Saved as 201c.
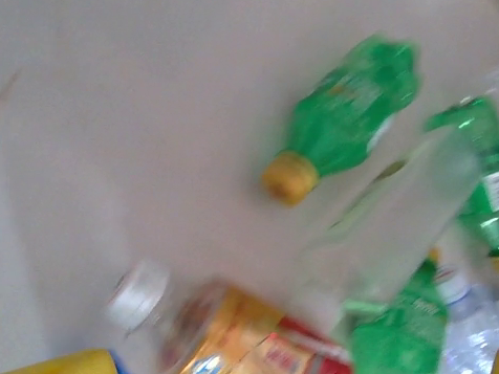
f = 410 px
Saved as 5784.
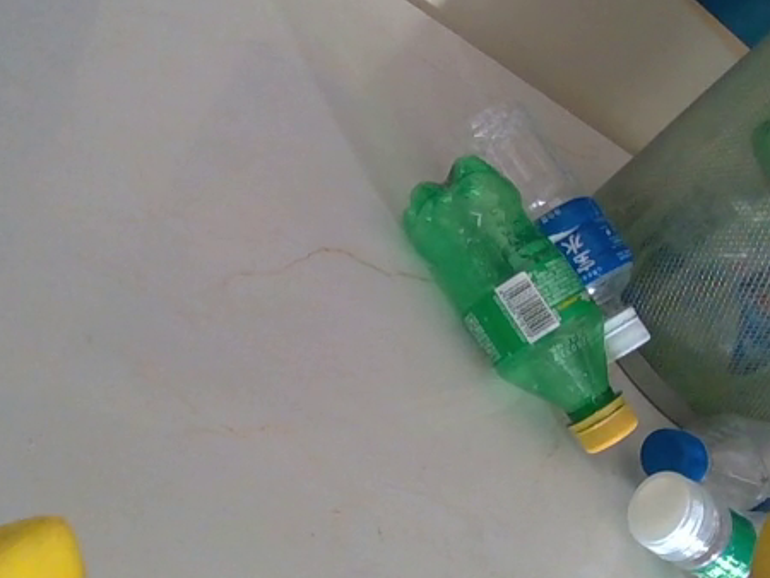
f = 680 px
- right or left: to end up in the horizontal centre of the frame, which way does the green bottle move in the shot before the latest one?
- left
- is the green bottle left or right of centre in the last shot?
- right
